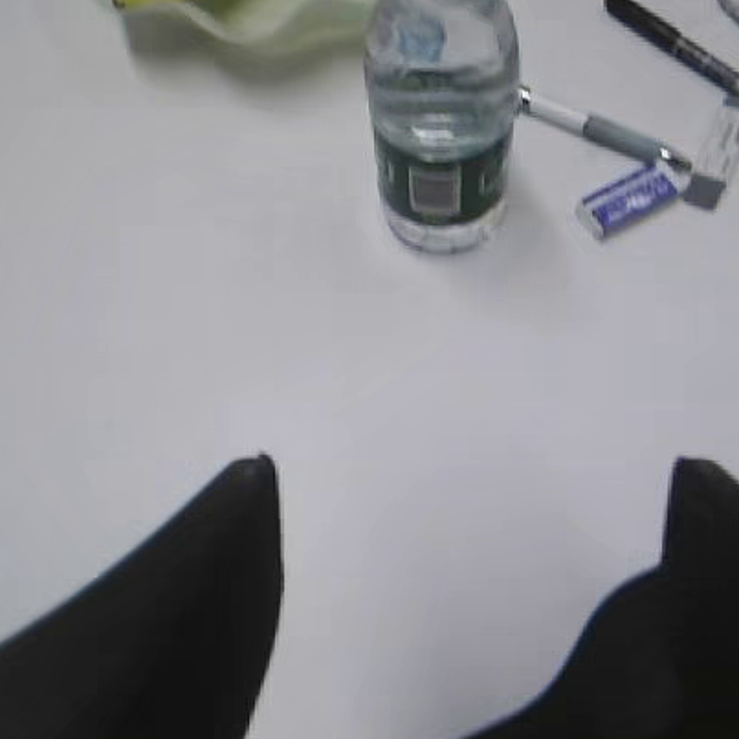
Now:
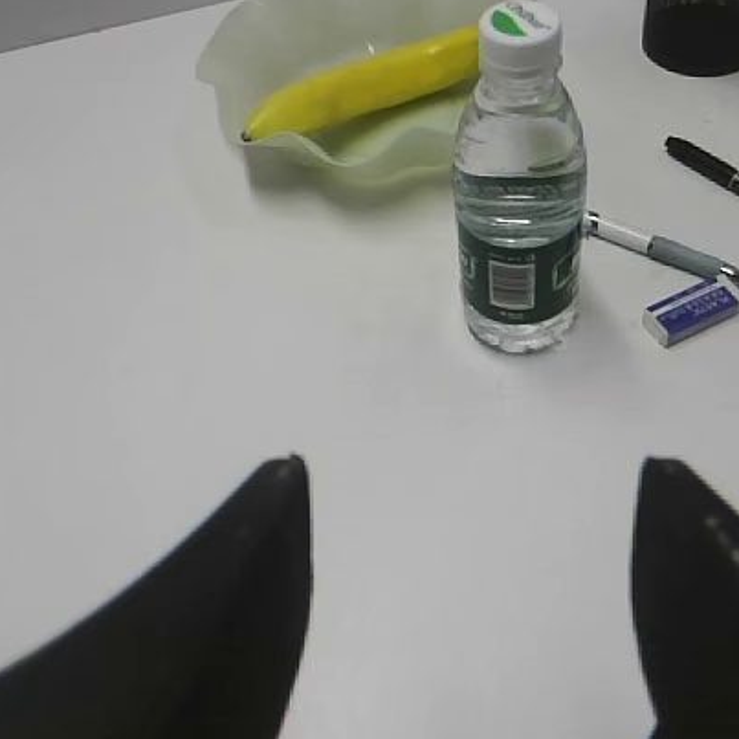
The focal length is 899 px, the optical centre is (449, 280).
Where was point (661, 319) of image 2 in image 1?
[595, 213]
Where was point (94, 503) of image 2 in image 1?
out of view
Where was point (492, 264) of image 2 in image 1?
[413, 175]
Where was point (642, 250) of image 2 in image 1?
[577, 129]
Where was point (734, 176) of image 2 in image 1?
[678, 42]
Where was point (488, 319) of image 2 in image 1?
[410, 221]
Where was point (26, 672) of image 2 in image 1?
on the gripper
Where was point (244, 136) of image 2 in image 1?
[116, 0]
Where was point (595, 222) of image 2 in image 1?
[526, 100]
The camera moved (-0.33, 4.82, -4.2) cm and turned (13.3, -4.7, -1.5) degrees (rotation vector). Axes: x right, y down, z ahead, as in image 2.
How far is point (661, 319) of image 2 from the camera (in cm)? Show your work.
In image 1: (595, 213)
Lens distortion: small
With the camera's turn undone = (595, 213) rotated by (-13.3, 4.7, 1.5) degrees = (673, 429)
Parallax in y = 429 - 319 = 110 px
Pixels from centre = 429 - 280 = 149 px
Depth = (focal length × move down - pixels from centre × move ahead) / parallax = (899 × 4.82 - 149 × (-4.2)) / 110 = (4333.18 - (-625.8)) / 110 = 4958.98 / 110 = 45.1 cm
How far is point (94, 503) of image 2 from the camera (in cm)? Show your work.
In image 1: out of view, so can't triangulate
Depth by eye ≈ 40.4 cm
